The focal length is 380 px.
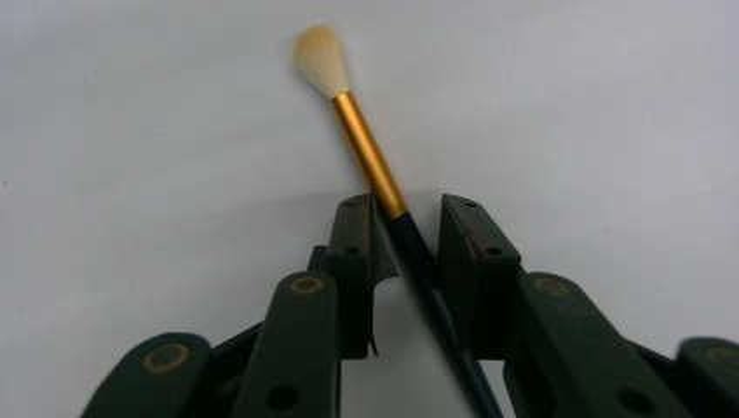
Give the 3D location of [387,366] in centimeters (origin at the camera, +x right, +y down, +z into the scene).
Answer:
(0.6, 4.7, 11.3)

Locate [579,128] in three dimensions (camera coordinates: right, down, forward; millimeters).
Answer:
(60, -23, 106)

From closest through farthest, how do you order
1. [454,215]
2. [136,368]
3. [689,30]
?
[136,368] → [454,215] → [689,30]

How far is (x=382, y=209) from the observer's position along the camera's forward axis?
0.303ft

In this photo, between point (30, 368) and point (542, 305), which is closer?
point (542, 305)

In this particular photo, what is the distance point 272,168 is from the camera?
0.345 feet

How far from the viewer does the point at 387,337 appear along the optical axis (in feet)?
0.366

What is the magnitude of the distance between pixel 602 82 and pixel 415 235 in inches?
2.74

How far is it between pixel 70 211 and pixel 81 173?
0.011 m

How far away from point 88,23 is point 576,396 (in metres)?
0.135

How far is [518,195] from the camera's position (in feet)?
0.354

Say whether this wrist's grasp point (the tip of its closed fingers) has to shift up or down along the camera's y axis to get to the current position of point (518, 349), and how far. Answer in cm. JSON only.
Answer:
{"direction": "down", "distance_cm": 2.0}

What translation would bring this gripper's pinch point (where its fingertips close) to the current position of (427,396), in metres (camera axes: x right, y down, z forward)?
(0.008, 0.051, 0.002)

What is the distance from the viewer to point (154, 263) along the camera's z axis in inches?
4.23

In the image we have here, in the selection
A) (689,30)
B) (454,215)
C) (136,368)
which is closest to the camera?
(136,368)

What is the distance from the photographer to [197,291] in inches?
4.28

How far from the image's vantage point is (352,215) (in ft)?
0.273

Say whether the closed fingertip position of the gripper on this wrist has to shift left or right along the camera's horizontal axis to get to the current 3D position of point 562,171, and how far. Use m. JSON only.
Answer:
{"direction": "right", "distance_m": 0.045}

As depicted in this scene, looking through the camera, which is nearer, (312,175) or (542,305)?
(542,305)

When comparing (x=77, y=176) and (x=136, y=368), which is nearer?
(x=136, y=368)

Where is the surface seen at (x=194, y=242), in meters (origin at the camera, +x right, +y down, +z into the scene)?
(-0.049, 0.010, 0.107)

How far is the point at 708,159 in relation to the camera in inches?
4.25

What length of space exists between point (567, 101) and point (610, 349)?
7.4cm

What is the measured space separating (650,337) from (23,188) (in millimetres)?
187

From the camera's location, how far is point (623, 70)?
0.343 feet

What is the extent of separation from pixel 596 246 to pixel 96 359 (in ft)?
0.494

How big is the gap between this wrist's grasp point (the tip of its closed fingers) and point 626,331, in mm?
74
